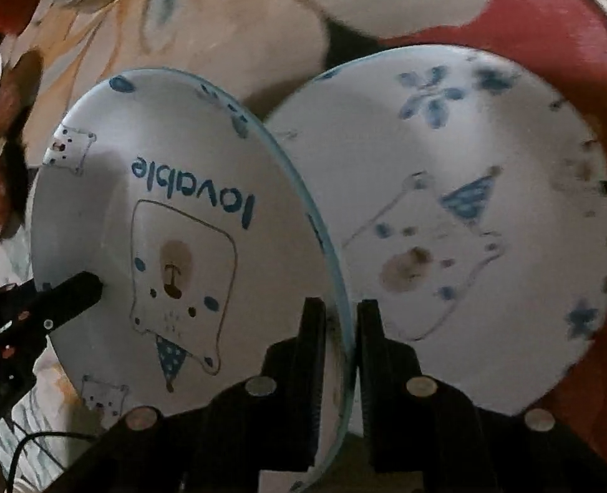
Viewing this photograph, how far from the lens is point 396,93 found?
0.166 m

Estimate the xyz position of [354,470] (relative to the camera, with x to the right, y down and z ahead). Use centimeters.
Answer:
(3.0, 14.6, 21.7)

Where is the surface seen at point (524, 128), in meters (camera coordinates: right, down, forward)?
(0.101, -0.053, 0.149)

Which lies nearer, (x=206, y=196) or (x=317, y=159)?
(x=206, y=196)

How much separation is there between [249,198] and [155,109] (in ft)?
0.178

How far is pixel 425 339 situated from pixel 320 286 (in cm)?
8.1

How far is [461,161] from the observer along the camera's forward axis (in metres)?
0.168

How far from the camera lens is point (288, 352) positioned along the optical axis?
0.096m

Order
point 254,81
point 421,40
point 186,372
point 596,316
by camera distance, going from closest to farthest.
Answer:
point 596,316
point 186,372
point 421,40
point 254,81

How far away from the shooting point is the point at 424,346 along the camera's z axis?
0.178 m

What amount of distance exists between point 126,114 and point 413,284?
0.154 m

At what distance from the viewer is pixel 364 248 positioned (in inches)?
7.29

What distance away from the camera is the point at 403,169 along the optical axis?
178 millimetres

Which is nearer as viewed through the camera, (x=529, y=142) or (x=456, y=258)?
(x=529, y=142)

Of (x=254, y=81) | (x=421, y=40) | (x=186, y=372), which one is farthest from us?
(x=254, y=81)

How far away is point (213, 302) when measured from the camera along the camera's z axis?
0.511 feet

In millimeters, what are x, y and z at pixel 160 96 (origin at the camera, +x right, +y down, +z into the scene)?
(-56, -56, 132)

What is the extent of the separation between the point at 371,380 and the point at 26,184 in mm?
407

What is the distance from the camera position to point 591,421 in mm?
168

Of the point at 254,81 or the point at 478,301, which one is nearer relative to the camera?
the point at 478,301

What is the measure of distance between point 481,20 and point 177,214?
20.1 cm

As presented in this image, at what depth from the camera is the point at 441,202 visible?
175 mm

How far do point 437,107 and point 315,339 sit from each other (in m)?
0.126
